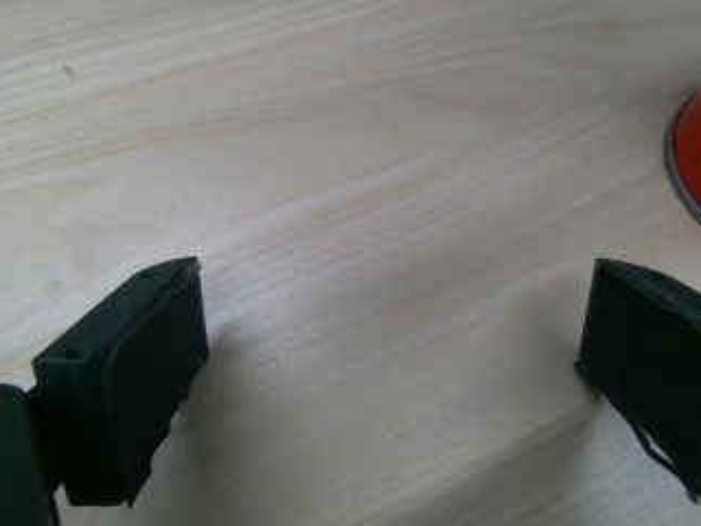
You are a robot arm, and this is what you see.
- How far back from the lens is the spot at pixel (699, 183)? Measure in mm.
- 115 millimetres, roughly.
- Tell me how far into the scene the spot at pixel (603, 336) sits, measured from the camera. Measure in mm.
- It's roughly 84 millimetres from the lens.
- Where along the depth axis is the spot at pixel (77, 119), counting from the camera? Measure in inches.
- It's 5.3 inches away.
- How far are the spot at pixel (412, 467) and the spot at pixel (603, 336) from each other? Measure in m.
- About 0.043 metres apart.
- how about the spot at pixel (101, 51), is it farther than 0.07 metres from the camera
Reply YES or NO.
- YES
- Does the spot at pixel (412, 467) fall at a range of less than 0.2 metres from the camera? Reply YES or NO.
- YES
